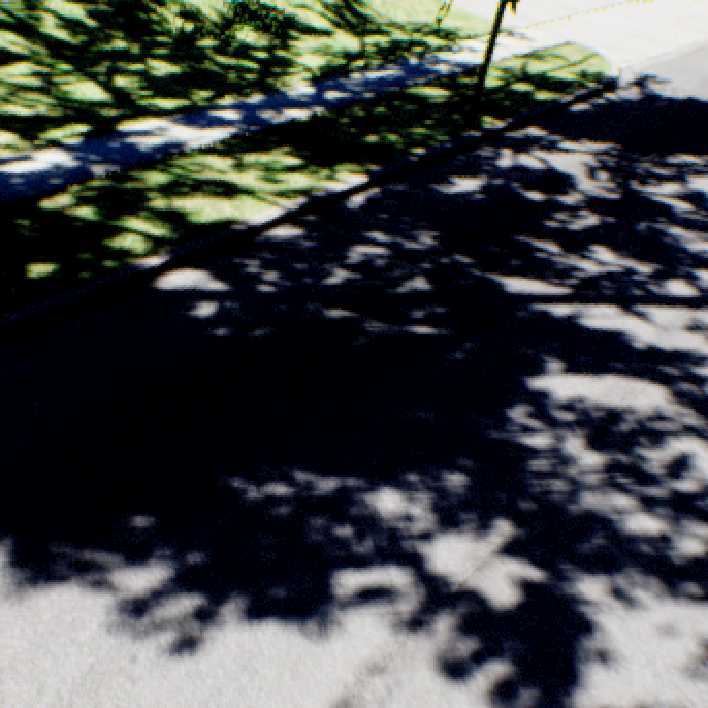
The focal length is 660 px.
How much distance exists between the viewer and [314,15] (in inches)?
643

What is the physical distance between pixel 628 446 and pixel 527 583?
194 cm

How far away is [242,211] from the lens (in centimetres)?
821

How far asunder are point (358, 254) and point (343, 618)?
4867 millimetres

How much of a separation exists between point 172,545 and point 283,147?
23.6 ft

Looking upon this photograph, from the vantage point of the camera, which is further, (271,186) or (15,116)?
(15,116)

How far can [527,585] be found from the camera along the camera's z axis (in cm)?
450

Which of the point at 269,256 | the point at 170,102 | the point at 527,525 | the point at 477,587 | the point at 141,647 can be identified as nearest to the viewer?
the point at 141,647

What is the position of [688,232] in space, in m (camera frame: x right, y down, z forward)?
(4.31, -1.49, 9.89)

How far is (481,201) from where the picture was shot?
978 centimetres

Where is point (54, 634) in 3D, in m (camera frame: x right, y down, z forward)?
(-1.78, 1.66, 3.52)

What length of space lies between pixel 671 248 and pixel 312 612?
7.38 metres

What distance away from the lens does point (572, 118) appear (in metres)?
13.4

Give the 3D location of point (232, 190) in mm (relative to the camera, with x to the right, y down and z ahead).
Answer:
(-1598, -1995, 8631)

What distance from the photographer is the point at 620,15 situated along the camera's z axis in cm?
2184

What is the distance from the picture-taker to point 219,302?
6747mm

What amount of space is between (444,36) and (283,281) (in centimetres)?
1230

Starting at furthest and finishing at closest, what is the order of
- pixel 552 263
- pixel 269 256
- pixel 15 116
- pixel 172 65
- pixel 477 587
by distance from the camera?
pixel 172 65 → pixel 15 116 → pixel 552 263 → pixel 269 256 → pixel 477 587

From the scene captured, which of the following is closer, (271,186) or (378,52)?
(271,186)

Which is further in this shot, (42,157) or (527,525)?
(42,157)

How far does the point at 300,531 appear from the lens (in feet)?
14.8

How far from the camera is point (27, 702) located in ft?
10.4

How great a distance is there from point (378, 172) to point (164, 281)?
4.04 meters
